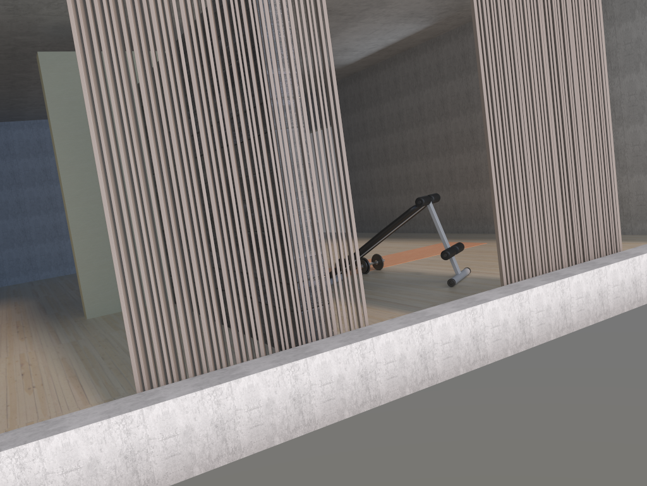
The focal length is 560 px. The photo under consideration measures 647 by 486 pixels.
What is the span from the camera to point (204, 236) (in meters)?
2.30

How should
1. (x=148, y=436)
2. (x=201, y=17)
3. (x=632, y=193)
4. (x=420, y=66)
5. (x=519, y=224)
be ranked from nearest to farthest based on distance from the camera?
(x=148, y=436) → (x=519, y=224) → (x=201, y=17) → (x=632, y=193) → (x=420, y=66)

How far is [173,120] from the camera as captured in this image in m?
2.24

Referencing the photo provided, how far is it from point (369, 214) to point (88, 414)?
820 centimetres

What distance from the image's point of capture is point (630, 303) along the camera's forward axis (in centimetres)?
340

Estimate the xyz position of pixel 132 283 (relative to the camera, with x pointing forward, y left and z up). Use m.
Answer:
(2.19, 0.75, -0.16)

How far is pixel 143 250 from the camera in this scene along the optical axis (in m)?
2.20

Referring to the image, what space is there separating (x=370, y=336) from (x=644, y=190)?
447cm

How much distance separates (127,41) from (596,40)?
2.87 meters

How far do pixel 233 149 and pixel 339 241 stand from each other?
650mm

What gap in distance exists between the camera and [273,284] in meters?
2.45

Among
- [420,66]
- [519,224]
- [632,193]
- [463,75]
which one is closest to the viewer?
[519,224]

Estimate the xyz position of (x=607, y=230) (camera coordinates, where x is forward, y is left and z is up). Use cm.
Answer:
(361, -183, 8)

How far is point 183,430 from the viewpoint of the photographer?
206cm

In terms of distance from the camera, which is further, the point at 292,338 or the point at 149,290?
the point at 292,338

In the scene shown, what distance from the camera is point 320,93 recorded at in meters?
2.55

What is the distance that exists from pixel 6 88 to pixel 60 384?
555 centimetres

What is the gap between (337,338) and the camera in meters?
2.54

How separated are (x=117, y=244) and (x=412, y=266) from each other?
4.01 m

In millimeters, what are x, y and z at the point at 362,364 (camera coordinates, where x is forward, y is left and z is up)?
(2447, -170, -531)

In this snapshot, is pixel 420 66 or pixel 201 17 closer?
pixel 201 17

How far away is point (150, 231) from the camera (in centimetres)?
219

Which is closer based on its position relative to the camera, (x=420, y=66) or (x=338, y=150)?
(x=338, y=150)
